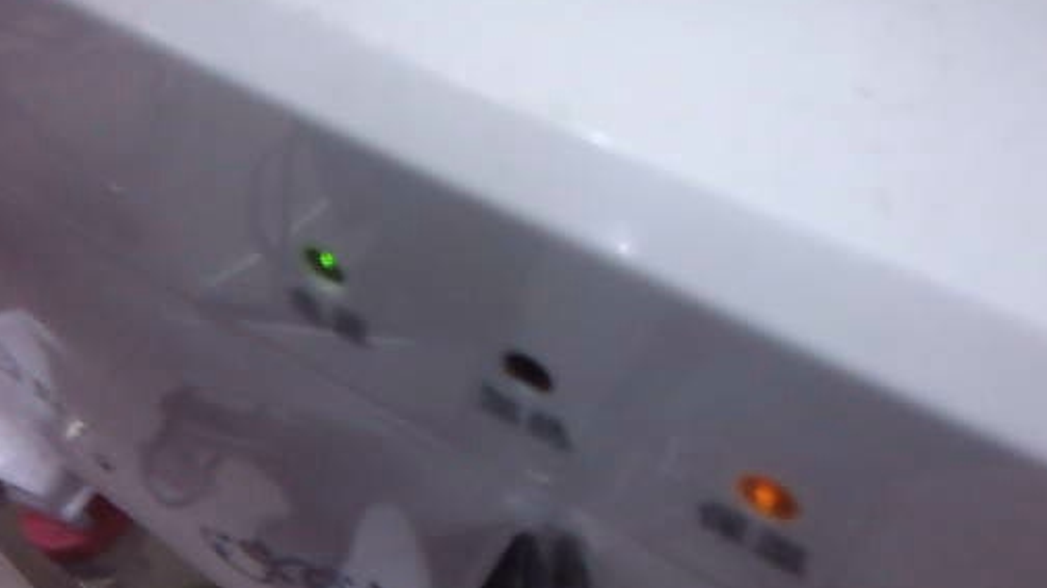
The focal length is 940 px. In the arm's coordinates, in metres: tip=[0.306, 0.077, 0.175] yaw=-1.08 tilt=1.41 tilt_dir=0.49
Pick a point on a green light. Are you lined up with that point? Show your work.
Green light: pixel (323, 264)
Spot straight below the gripper: (538, 535)
Offset right in the image ≈ -0.023 m
Offset up in the image ≈ 0.017 m
Image right, in the arm's axes = (cos(yaw), sin(yaw)) = (cos(-1.08), sin(-1.08)) = (0.471, -0.882)
Image up, in the arm's axes = (-sin(yaw), cos(yaw)) = (0.882, 0.471)
Move = offset right × image right + offset up × image up = -0.023 × (0.471, -0.882) + 0.017 × (0.882, 0.471) = (0.004, 0.028) m
Goal = tip + move = (0.306, 0.077) + (0.004, 0.028) = (0.310, 0.105) m
Distance to move = √(0.004² + 0.028²) = 0.028 m
Lined up (within 0.02 m)? 0.028 ≥ 0.02, so no
